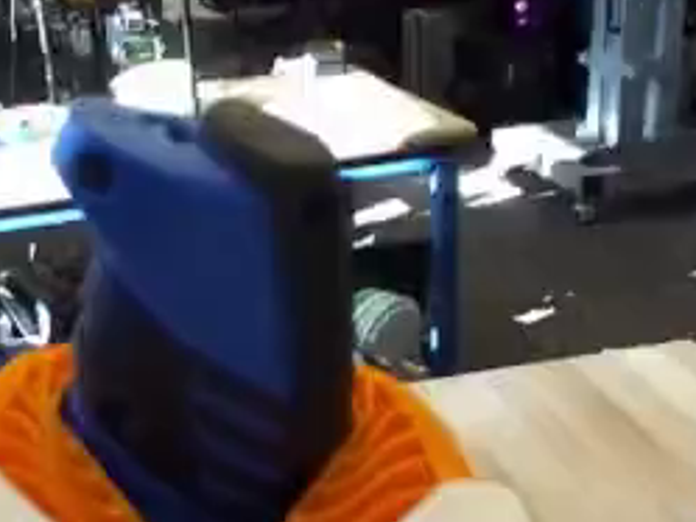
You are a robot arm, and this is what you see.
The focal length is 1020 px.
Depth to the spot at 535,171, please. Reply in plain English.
Its depth is about 4.59 metres.

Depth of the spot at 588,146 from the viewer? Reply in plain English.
I'd estimate 4.62 metres.

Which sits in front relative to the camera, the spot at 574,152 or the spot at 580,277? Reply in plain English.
The spot at 580,277 is the nearer one.

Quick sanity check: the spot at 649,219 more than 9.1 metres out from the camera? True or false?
False.

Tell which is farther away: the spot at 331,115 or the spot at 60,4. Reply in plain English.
My answer is the spot at 60,4.

